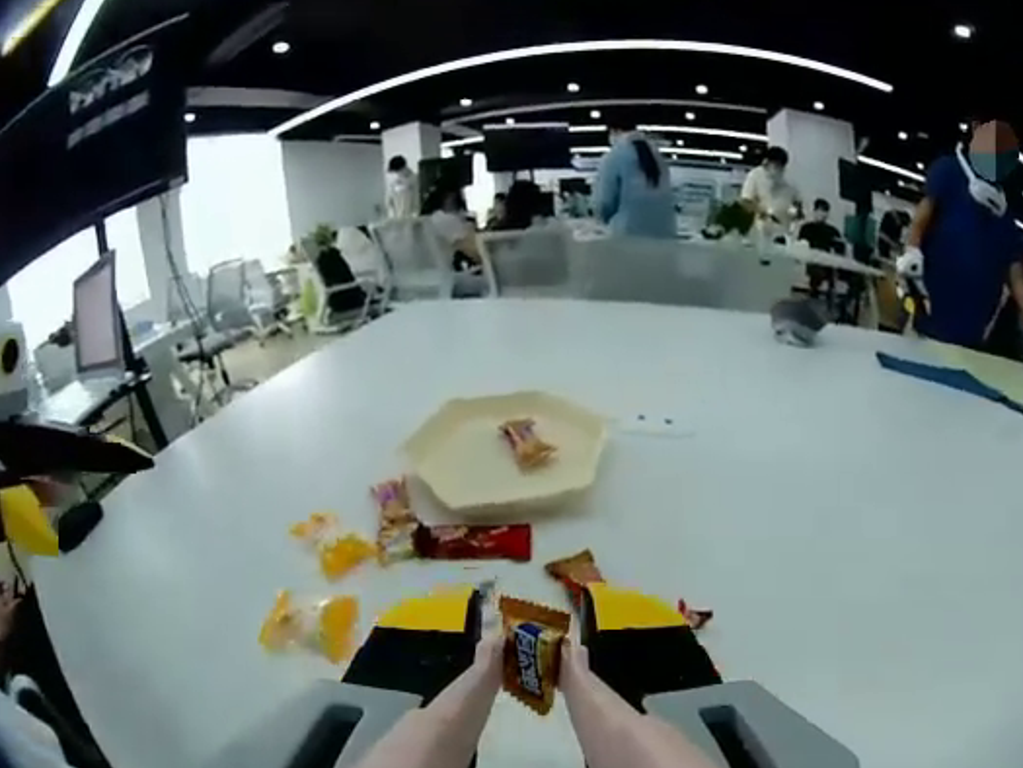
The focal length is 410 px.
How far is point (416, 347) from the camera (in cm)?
79.0
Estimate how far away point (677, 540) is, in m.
0.314
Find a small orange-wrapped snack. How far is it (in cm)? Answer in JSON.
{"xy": [532, 453], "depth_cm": 41.3}
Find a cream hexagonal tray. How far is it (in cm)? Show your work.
Location: (458, 453)
Endpoints: (411, 464), (603, 444)
Size in pixels = √((603 - 411)² + (464 - 444)²) = 193 px
Physical size ≈ 19.9 cm
Distance from the camera = focal length · physical size / size in pixels = 410 · 19.9 / 193 = 42.3 cm
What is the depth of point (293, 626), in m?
0.221
